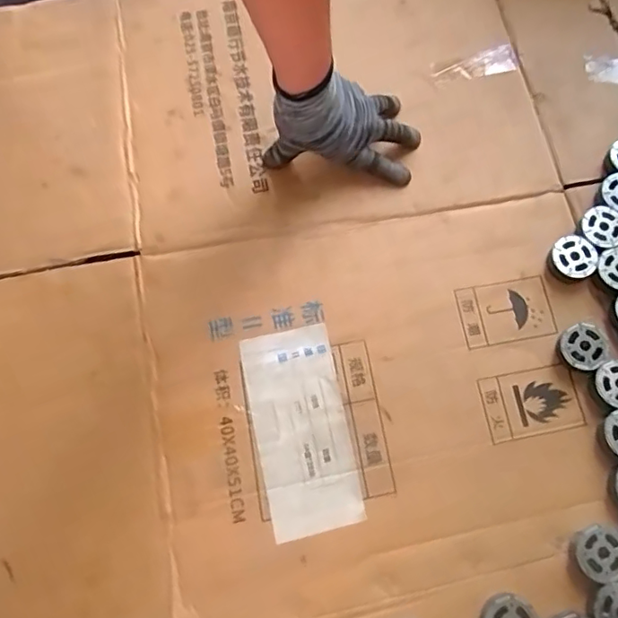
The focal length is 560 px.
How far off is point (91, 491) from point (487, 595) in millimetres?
389

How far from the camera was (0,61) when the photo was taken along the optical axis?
76.7 cm

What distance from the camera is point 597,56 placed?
73.4 cm

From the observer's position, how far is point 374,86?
804 millimetres

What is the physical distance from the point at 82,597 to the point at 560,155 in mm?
704

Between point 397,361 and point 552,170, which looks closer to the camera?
point 397,361

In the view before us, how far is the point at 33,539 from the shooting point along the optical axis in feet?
1.806

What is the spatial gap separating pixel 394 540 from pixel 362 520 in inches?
1.41

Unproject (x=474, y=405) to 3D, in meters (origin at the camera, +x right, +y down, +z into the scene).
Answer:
(0.178, 0.104, 0.572)

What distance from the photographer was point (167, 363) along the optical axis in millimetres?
603

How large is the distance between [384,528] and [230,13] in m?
0.665

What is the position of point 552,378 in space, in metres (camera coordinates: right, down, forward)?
(0.266, 0.077, 0.574)

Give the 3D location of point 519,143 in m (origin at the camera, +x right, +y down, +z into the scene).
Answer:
(0.265, -0.207, 0.677)

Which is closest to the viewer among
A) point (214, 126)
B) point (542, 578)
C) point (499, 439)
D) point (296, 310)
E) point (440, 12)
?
point (542, 578)

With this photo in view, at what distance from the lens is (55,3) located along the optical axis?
31.08 inches

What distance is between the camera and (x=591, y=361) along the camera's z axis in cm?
55.6

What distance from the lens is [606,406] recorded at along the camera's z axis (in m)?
0.544

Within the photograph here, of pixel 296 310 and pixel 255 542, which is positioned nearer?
pixel 255 542

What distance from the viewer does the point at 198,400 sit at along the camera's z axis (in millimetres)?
586

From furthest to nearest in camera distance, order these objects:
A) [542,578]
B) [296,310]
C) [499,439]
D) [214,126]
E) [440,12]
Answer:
[440,12]
[214,126]
[296,310]
[499,439]
[542,578]

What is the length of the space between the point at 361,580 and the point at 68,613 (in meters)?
0.266

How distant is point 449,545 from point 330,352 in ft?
0.751

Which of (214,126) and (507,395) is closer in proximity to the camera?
(507,395)
